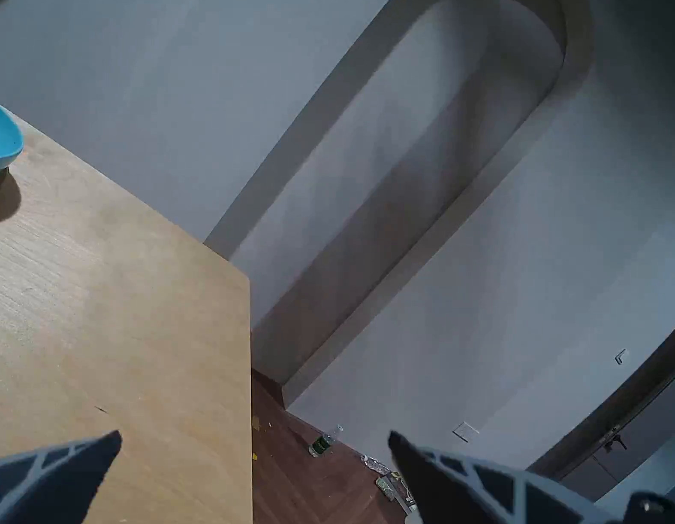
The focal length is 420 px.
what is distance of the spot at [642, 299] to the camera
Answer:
Approx. 2571 millimeters.
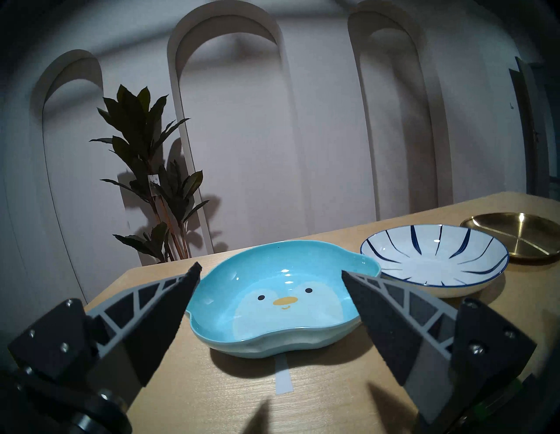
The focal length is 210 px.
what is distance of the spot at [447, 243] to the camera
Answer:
Approx. 317 millimeters.
